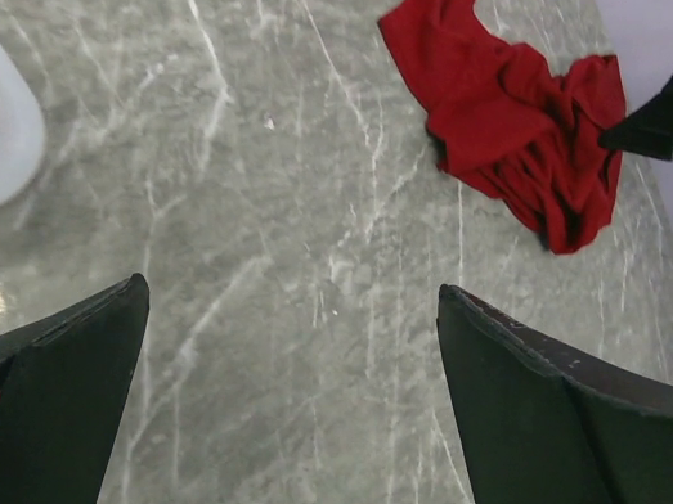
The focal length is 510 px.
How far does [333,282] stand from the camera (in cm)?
40.6

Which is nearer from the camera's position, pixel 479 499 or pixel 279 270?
pixel 479 499

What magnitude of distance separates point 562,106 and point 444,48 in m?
0.150

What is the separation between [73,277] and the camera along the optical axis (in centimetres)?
30.3

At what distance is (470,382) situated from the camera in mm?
121

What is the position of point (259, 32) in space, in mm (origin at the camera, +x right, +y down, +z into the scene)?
(-64, -182, 407)

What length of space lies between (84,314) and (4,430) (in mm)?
34

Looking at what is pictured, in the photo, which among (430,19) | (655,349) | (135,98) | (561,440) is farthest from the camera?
(655,349)

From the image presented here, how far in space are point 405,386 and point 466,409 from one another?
1.028 feet

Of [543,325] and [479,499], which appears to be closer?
[479,499]

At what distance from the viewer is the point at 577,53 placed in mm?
685

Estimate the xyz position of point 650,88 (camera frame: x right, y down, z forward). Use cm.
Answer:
(45.4, -23.8, 73.6)

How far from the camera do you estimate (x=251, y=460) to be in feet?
1.135

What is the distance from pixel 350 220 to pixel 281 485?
209mm

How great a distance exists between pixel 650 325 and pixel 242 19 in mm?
611

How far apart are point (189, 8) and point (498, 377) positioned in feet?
1.233

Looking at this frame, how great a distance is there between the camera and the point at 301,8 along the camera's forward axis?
0.436 meters

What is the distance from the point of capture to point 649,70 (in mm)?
731

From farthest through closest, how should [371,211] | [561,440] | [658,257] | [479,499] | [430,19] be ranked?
[658,257]
[430,19]
[371,211]
[479,499]
[561,440]

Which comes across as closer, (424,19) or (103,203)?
(103,203)

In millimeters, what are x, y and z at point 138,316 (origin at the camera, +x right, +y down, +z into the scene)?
(-56, 18, 140)

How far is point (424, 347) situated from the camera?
446 mm

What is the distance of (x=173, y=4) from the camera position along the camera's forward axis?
1.210ft
